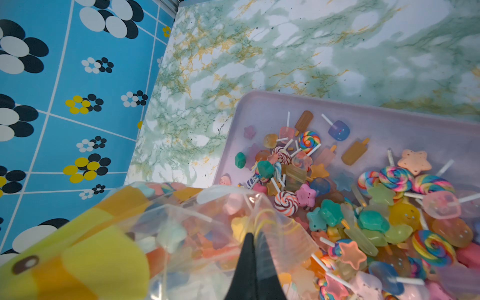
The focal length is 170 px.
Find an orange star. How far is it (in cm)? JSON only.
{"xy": [352, 256], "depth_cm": 14.6}
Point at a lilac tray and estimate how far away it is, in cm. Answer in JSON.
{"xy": [399, 130], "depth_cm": 17.7}
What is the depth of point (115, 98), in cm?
49.3
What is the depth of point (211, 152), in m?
0.318
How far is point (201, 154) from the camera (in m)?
0.332
